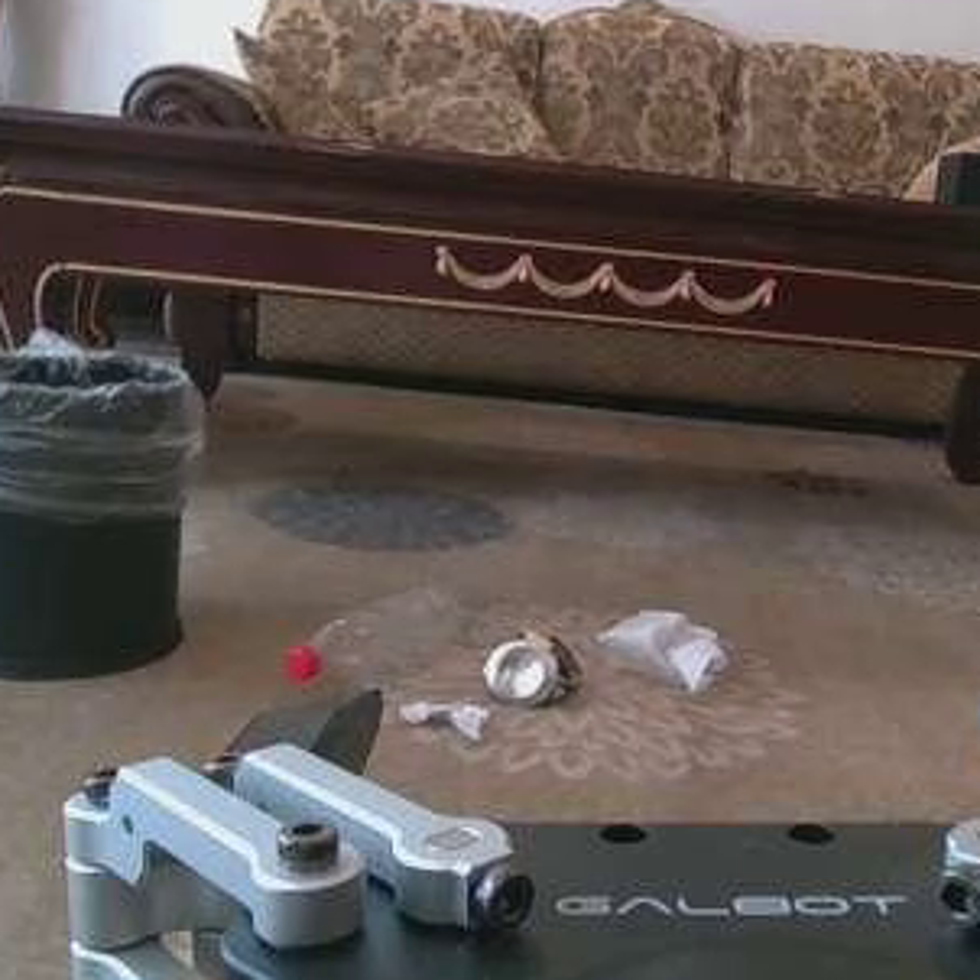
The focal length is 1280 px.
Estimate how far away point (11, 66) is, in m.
3.633
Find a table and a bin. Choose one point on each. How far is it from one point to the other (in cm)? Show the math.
Table: pixel (579, 219), depth ~ 169.1 cm
Bin: pixel (60, 514), depth ~ 110.3 cm
Gap across the image ~ 55.5 cm
Depth gap = 169.1 - 110.3 = 58.8 cm
Distance = sqrt(gap across the image**2 + depth gap**2) = sqrt(55.5**2 + 58.8**2) = 80.9 cm
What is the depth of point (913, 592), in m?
1.680
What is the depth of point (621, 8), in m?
3.498
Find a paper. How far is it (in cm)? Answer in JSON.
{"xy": [663, 650], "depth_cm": 128.5}
